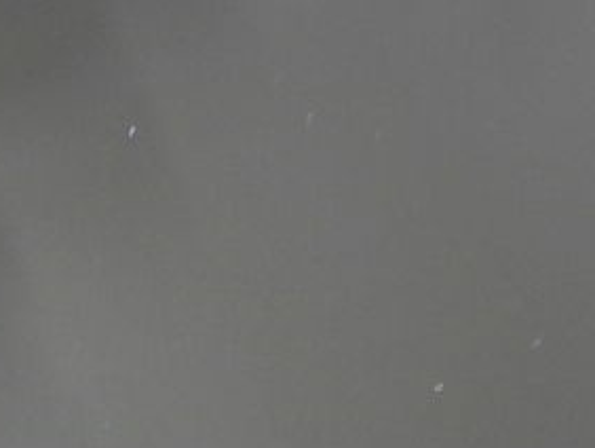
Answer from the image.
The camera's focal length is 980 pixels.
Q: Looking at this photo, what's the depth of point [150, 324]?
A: roughly 13.2 in
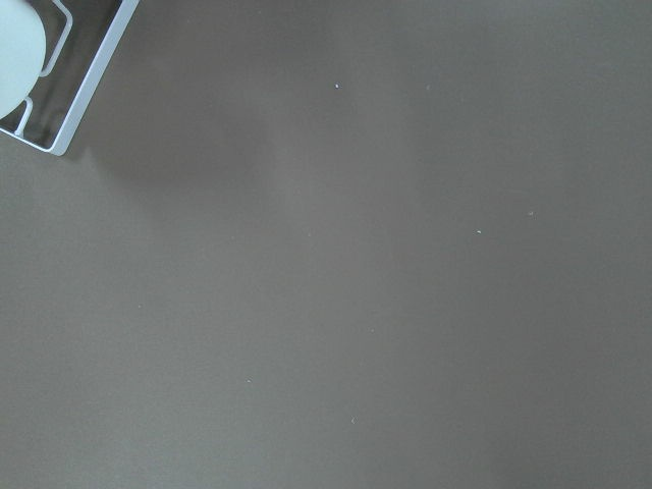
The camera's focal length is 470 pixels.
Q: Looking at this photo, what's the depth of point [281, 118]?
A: roughly 12.2 in
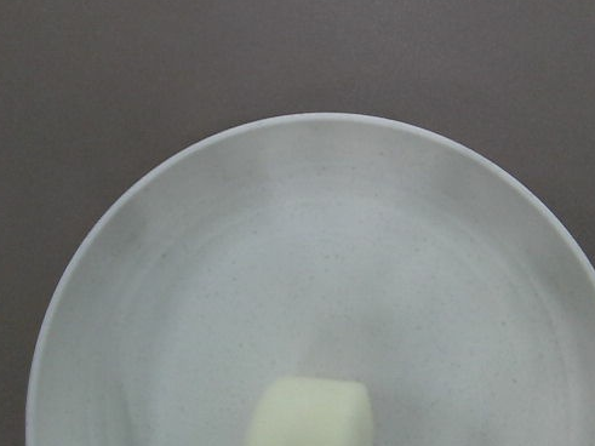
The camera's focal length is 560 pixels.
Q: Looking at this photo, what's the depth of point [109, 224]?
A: roughly 7.7 in
